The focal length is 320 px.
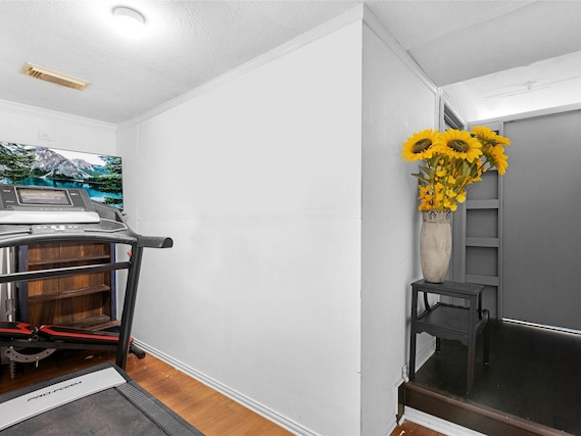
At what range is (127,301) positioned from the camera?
2.08 metres

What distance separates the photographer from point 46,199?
179cm

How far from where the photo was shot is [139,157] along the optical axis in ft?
11.2

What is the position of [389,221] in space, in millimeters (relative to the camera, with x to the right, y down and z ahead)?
(628, 19, 2001)

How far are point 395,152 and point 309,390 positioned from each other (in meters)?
1.59

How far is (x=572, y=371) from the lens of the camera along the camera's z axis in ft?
7.44

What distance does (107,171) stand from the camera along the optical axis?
11.7ft

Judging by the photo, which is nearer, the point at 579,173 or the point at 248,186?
the point at 248,186

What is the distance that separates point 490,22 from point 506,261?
2.61 m

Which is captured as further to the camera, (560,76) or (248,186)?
(560,76)

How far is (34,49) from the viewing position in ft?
7.13

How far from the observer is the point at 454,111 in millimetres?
3108

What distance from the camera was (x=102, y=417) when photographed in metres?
1.68

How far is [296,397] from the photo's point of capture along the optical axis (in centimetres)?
202

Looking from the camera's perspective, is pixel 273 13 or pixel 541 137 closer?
pixel 273 13

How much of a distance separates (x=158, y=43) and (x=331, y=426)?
8.40 feet

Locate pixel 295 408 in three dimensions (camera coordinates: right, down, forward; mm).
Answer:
(35, 1206, 2024)

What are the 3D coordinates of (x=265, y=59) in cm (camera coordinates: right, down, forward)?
(-16, -107, 217)

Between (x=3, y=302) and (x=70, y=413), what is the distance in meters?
1.96

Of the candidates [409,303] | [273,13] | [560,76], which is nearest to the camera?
[273,13]

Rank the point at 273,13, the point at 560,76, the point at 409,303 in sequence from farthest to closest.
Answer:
the point at 560,76, the point at 409,303, the point at 273,13

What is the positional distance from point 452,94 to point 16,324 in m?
4.41

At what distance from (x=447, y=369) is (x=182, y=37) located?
2.87 m
